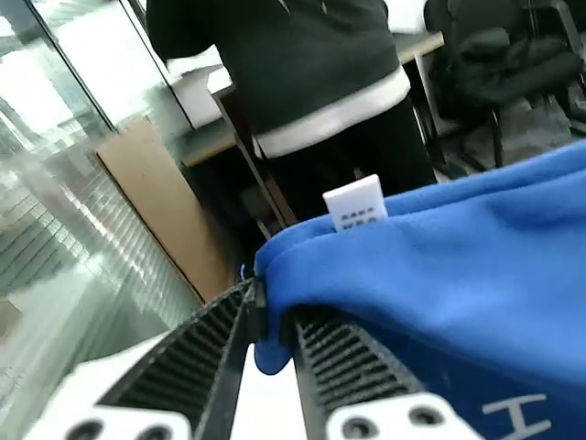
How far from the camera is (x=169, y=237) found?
3.926ft

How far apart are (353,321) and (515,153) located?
2.00 m

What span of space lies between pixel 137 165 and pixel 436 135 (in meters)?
1.52

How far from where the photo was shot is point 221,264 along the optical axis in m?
1.48

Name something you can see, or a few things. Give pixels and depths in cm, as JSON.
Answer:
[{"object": "small white sewn label", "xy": [354, 206], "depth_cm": 12.0}]

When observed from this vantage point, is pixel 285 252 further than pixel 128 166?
No

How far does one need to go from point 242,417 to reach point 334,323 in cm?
37.7

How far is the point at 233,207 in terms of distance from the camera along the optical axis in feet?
6.02

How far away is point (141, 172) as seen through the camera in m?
1.20

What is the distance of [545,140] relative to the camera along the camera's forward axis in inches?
71.73

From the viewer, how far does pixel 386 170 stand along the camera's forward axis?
1.05 meters

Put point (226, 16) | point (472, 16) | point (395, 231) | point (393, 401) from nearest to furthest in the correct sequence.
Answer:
point (393, 401) → point (395, 231) → point (226, 16) → point (472, 16)

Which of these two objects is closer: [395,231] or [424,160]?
[395,231]

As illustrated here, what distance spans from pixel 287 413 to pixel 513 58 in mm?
1873

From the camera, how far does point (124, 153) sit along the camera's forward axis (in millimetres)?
1155

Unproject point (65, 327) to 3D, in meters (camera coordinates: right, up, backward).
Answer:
(-0.368, -0.190, -0.707)

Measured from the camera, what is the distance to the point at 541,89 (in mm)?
1702

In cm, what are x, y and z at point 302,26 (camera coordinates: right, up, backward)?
(3.8, 37.6, -83.4)
